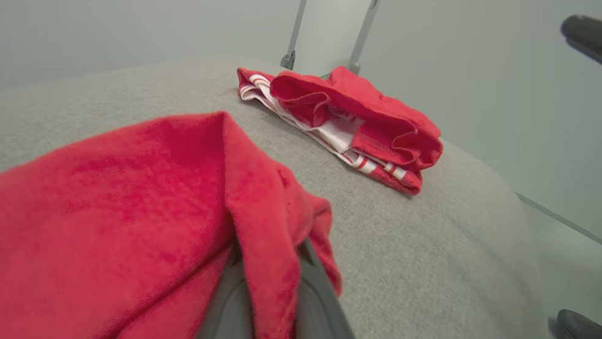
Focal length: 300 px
the spot at pixel (x=355, y=135) observed depth (inches) ... 10.7
real distance the spot at pixel (x=567, y=120) to the spot at pixel (x=107, y=16) (inches) ... 45.3
the spot at pixel (x=107, y=16) distance to camera (inches) ... 22.0
closest between the spot at pixel (x=451, y=15) and the spot at pixel (x=103, y=63) ... spot at pixel (x=103, y=63)
distance camera to the spot at pixel (x=518, y=139) (inches) ... 37.2
lens-to-spot at pixel (x=567, y=120) distance (inches) ... 34.4
the spot at pixel (x=474, y=118) depth (inches) ... 38.8
